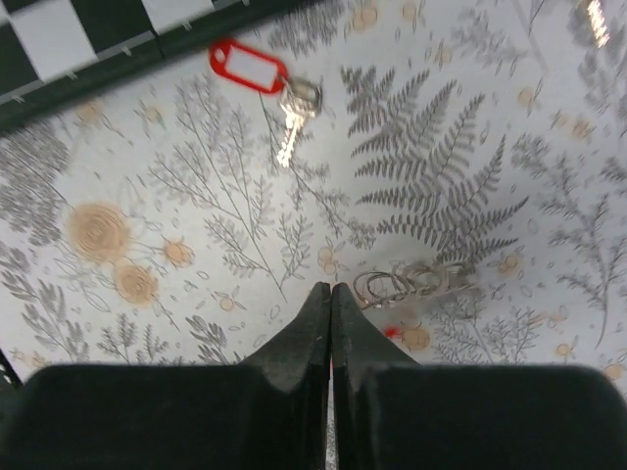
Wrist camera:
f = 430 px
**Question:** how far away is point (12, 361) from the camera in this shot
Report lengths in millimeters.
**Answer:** 314 mm

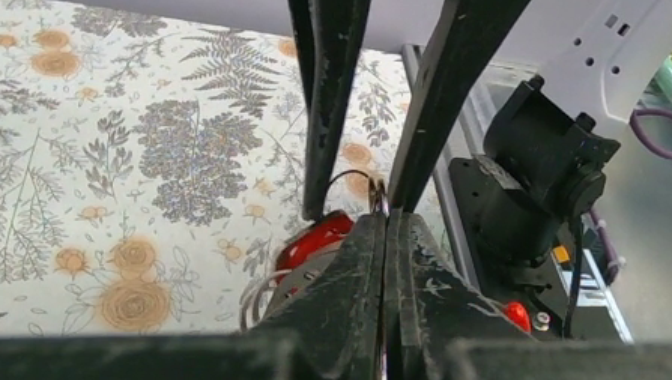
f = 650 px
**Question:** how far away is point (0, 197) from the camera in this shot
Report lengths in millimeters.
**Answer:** 482 mm

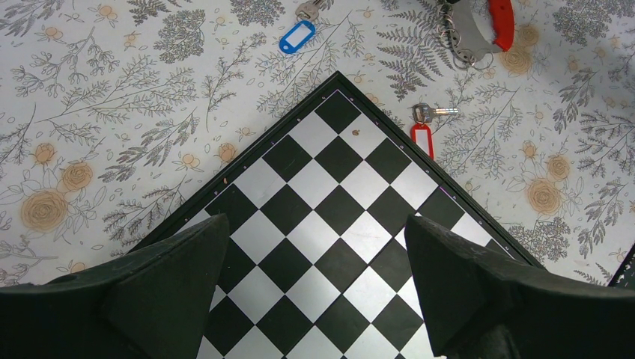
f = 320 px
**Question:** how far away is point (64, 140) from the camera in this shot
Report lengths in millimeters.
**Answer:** 313 mm

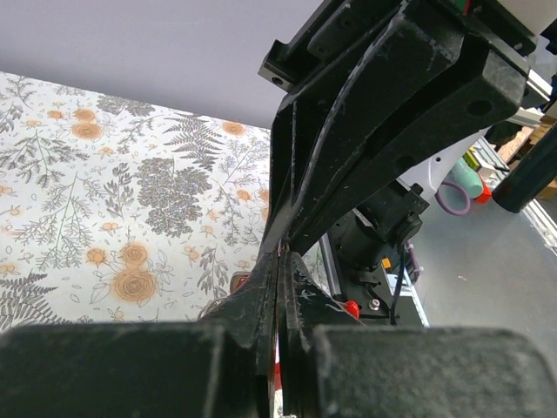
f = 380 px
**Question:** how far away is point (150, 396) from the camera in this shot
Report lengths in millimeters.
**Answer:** 30 mm

